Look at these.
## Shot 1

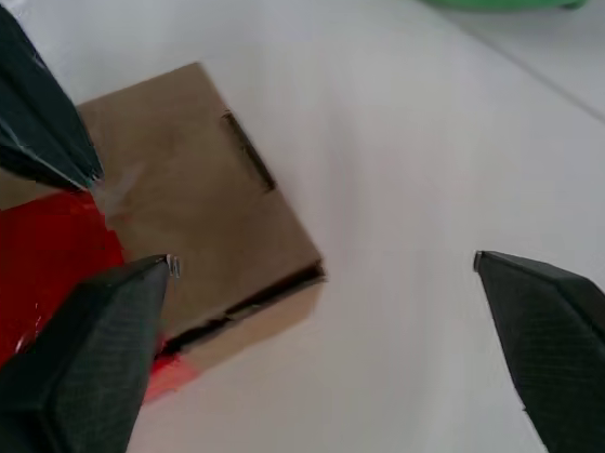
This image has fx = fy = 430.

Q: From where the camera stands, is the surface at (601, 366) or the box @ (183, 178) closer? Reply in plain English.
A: In the comparison between the surface at (601, 366) and the box @ (183, 178), the closer to the camera is the surface at (601, 366).
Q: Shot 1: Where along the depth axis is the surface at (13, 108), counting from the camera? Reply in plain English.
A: By my estimate, the surface at (13, 108) is 0.098m from the camera.
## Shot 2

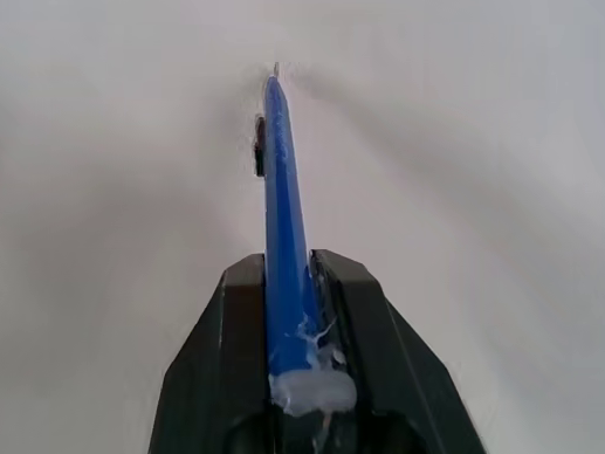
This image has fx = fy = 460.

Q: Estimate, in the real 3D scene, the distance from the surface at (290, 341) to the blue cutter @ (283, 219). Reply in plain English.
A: The Euclidean distance from the surface at (290, 341) to the blue cutter @ (283, 219) measures 0.026m.
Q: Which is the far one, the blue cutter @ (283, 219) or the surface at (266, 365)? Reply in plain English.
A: Of the blue cutter @ (283, 219) and the surface at (266, 365), the more remote from the camera is the blue cutter @ (283, 219).
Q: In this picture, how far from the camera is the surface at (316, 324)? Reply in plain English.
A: From where the picture was taken, the surface at (316, 324) is about 0.068m away.
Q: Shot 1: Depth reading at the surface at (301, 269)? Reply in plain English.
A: The range from the camera to the surface at (301, 269) is 0.124m.
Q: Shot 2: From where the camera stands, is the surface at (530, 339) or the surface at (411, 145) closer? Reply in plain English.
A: Checking the surface at (530, 339) against the surface at (411, 145), the one with less depth is the surface at (530, 339).
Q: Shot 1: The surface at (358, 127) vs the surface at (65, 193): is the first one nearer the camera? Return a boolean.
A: False
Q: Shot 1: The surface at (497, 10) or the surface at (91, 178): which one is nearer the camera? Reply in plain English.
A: The surface at (497, 10) and the surface at (91, 178) differ in depth, and the closer of them is the surface at (91, 178).
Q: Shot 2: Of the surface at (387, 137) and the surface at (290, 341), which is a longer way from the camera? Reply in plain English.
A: Out of the surface at (387, 137) and the surface at (290, 341), the one further from the camera is the surface at (387, 137).
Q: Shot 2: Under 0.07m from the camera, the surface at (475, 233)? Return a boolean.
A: False
